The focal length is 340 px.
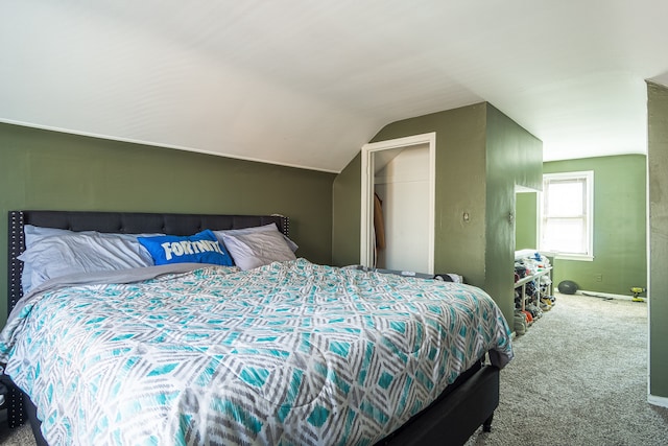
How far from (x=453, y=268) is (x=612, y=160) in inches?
161

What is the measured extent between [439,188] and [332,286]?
1.82 metres

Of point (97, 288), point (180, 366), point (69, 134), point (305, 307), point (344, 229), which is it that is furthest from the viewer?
point (344, 229)

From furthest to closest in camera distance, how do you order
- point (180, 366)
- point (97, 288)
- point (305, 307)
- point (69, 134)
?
point (69, 134) → point (97, 288) → point (305, 307) → point (180, 366)

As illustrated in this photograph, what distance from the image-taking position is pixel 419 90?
2.77 metres

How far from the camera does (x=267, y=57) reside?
220 cm

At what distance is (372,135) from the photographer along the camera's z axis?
3.80 meters

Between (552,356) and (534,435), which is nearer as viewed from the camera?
(534,435)

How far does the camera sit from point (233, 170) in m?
3.35

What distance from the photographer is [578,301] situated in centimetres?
503

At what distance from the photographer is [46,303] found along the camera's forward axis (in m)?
1.60

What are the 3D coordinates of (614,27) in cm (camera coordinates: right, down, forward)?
(152, -106, 183)

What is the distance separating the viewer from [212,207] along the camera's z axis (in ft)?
10.4

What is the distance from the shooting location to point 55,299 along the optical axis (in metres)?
1.62

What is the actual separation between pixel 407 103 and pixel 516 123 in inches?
55.0

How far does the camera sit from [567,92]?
2.78 metres

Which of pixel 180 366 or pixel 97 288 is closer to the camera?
pixel 180 366

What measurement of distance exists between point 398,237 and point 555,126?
2134 millimetres

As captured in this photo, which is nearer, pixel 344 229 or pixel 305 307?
pixel 305 307

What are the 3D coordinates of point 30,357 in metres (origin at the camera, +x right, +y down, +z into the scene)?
(-1.30, 0.58, 1.45)

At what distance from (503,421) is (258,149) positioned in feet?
9.54

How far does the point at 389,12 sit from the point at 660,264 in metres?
2.41

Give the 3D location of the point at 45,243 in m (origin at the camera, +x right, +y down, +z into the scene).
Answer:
(-1.75, 0.13, 2.05)
